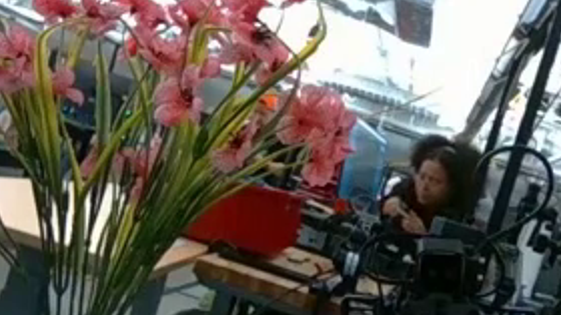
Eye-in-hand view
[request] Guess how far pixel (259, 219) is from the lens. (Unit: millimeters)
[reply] 2183 millimeters.
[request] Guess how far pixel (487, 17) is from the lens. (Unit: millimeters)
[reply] 4870 millimeters.
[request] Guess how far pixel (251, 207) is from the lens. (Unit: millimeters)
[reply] 2171 millimeters.
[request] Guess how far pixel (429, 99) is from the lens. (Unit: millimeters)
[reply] 5100 millimeters.
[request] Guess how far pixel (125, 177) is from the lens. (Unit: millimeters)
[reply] 421 millimeters.
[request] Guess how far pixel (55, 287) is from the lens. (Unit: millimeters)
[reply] 424 millimeters.
